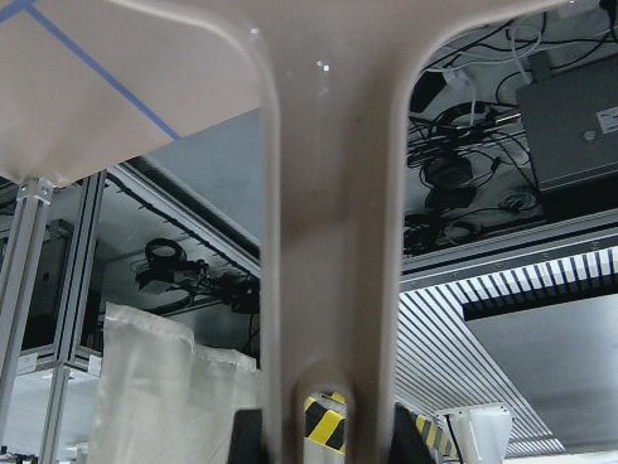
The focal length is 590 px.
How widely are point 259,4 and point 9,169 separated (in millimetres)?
700

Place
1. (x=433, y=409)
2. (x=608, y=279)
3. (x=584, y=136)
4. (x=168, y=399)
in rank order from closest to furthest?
(x=608, y=279), (x=584, y=136), (x=168, y=399), (x=433, y=409)

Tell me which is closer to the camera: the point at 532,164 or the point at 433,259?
the point at 433,259

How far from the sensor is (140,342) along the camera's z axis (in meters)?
1.72

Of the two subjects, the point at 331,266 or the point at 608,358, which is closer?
the point at 331,266

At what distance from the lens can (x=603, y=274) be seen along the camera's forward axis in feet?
3.59

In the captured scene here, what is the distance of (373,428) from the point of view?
0.14 meters

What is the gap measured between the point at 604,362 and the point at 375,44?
63.13 inches

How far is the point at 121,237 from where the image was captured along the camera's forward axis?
2230mm

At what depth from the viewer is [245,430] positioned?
142 millimetres

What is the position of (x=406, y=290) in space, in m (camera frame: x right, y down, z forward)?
(0.187, 0.113, 1.136)

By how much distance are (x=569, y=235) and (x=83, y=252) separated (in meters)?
1.24

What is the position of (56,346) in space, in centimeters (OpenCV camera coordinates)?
(-66.2, 29.9, 150.1)

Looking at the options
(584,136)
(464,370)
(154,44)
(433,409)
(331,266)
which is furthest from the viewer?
(433,409)

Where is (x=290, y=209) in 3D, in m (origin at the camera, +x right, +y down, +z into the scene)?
(-0.004, -0.005, 0.126)

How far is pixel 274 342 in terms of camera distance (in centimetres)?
13.2

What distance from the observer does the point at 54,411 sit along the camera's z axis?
1.42 m

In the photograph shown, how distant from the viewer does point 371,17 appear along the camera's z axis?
0.12 meters

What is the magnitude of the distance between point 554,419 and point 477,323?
114.6 cm

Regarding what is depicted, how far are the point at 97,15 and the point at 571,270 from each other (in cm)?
90.7

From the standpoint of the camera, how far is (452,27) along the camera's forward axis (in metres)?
0.12

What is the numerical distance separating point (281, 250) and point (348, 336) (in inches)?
1.03

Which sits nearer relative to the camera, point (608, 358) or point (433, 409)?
point (608, 358)
